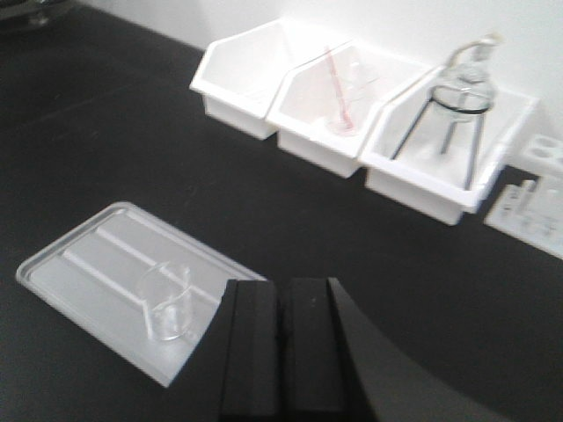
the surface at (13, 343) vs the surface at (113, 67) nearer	the surface at (13, 343)
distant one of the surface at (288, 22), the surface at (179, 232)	the surface at (288, 22)
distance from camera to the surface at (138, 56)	93.9 centimetres
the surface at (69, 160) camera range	65.0 centimetres
